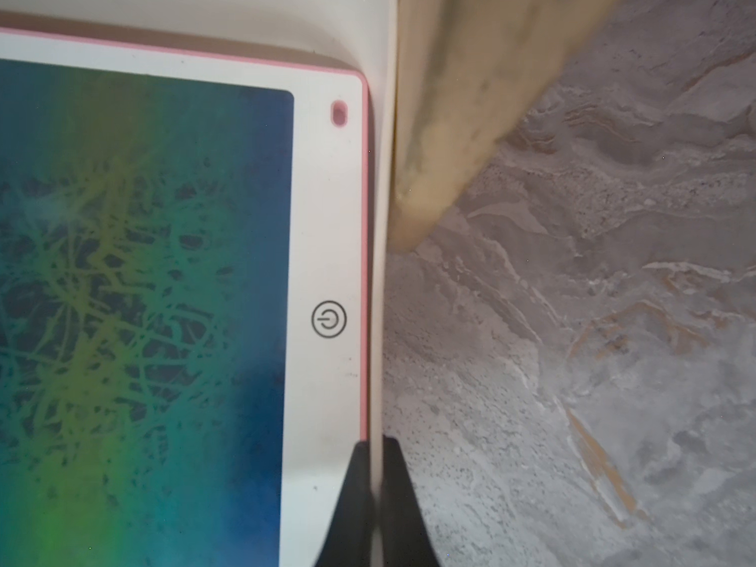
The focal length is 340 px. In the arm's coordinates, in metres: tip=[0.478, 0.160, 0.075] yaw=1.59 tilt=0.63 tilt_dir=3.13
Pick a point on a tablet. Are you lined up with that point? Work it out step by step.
Tablet: pixel (129, 195)
Spot straight below the gripper: (371, 411)
Offset right in the image: about -0.086 m
Offset up in the image: about 0.077 m
Image right, in the arm's axes = (cos(yaw), sin(yaw)) = (cos(1.59), sin(1.59)) = (-0.019, 1.000)
Image up, in the arm's axes = (-sin(yaw), cos(yaw)) = (-1.000, -0.019)
Move = offset right * image right + offset up * image up = -0.086 * (-0.019, 1.000) + 0.077 * (-1.000, -0.019) = (-0.075, -0.087) m
New position = tip + move = (0.478, 0.160) + (-0.075, -0.087) = (0.403, 0.073) m
Length of the move = sqrt((-0.075)^2 + (-0.087)^2) = 0.115 m
Lined up (within 0.02 m)? 0.115 >= 0.02, so no
